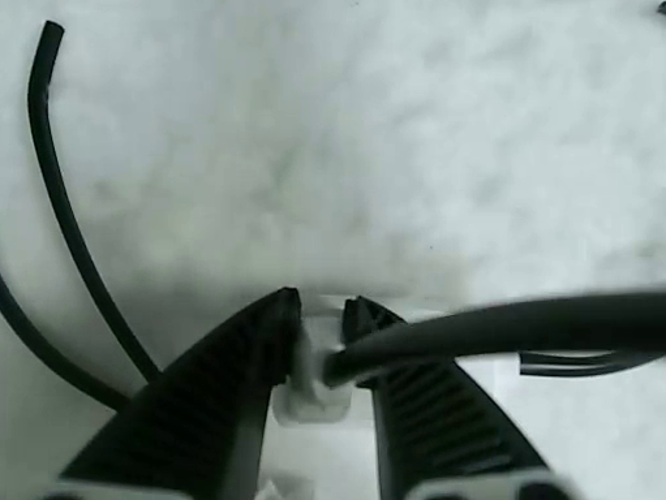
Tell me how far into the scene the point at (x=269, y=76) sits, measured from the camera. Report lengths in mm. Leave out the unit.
147

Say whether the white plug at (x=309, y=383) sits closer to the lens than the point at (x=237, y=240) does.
Yes

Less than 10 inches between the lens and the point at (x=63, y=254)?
Yes

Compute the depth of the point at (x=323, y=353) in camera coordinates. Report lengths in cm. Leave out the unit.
12.1

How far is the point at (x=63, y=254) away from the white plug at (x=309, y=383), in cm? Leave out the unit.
6.9

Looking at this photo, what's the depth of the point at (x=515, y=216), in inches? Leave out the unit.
5.9

